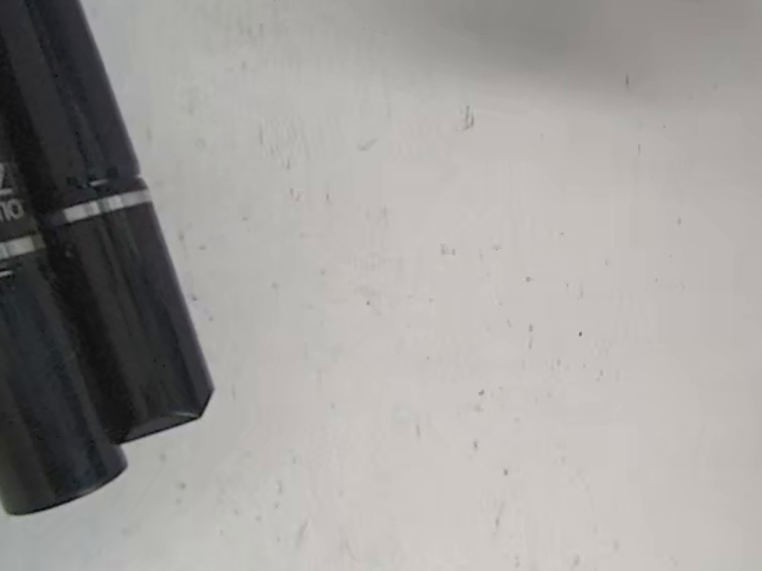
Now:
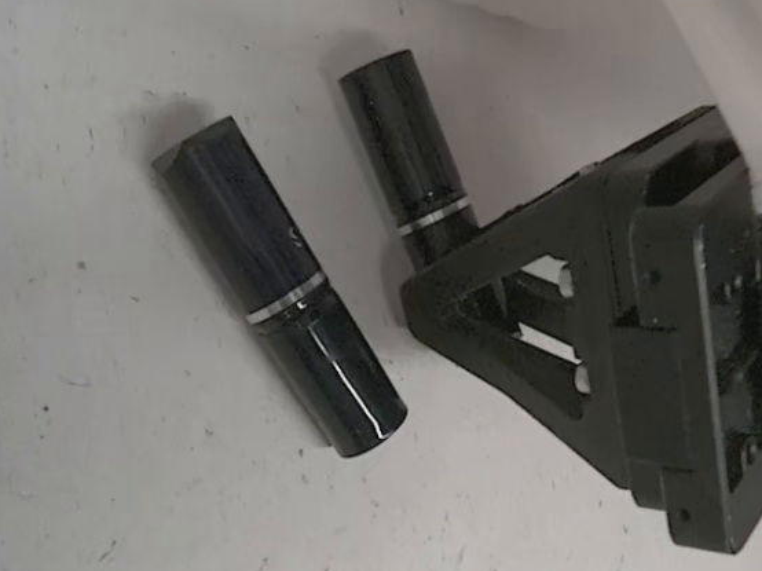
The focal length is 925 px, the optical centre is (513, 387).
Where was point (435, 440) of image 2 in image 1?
[261, 391]
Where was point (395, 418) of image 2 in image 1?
[194, 380]
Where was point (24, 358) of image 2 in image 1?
out of view
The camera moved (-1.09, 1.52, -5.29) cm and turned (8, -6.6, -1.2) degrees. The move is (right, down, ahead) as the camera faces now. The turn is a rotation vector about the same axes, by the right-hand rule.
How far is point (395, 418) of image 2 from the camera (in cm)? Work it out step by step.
Same point in image 1: (194, 380)
Lens distortion: small
Without the rotation = (194, 380) rotated by (-8, 6.6, 1.2) degrees = (306, 503)
Parallax in x = 306 - 395 = -89 px
Pixels from centre = 306 - 513 = -207 px
Depth = (focal length * move right - pixels from centre * move ahead) / parallax = (925 * (-1.09) - (-207) * (-5.29)) / (-89) = (-1008.25 - 1095.03) / (-89) = -2103.28 / (-89) = 23.6 cm
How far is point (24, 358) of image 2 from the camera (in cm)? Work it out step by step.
Same point in image 1: out of view, so can't triangulate
Estimated depth ≈ 18.7 cm
